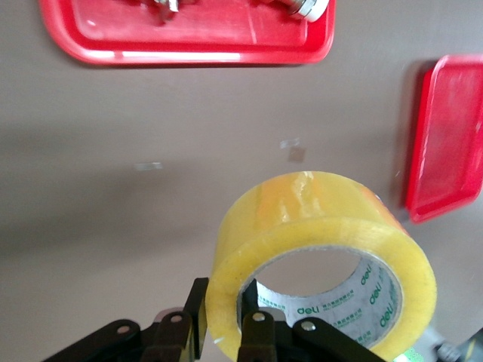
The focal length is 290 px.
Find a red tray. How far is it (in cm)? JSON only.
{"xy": [101, 32], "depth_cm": 30.6}
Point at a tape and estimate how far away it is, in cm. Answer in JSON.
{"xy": [297, 211], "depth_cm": 12.0}
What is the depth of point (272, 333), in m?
0.106
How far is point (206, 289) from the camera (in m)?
0.149
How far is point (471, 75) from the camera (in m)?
0.621
